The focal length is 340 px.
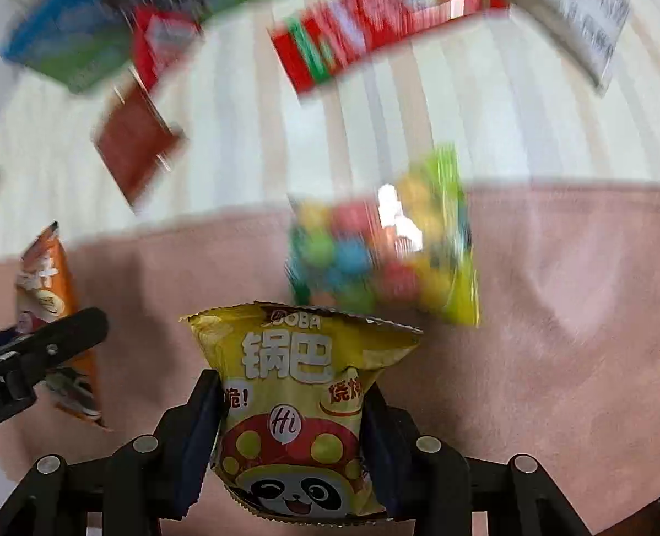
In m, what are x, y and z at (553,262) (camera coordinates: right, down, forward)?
(0.106, -0.004, 0.135)

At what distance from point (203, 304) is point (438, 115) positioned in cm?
16.5

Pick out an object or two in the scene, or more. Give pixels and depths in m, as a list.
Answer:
- orange packet [46,292]: 0.145 m
- yellow crispy-rice packet [288,353]: 0.095 m

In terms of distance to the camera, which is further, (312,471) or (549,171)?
(549,171)

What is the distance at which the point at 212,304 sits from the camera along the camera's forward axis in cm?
18.7

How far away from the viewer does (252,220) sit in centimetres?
18.1

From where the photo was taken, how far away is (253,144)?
0.183m

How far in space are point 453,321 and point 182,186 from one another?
0.174 m

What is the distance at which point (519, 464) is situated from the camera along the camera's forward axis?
65 mm

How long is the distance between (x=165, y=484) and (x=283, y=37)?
0.769 feet

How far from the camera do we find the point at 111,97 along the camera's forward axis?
22.7 cm

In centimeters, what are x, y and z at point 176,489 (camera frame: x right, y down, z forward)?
(-3.2, 4.8, 5.6)

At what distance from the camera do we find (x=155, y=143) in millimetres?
204

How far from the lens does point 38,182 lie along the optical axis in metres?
0.248

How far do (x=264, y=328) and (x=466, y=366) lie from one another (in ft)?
0.347

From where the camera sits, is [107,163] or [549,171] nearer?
[549,171]

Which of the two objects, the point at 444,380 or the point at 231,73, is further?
the point at 231,73

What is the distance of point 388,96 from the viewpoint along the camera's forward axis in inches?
6.28
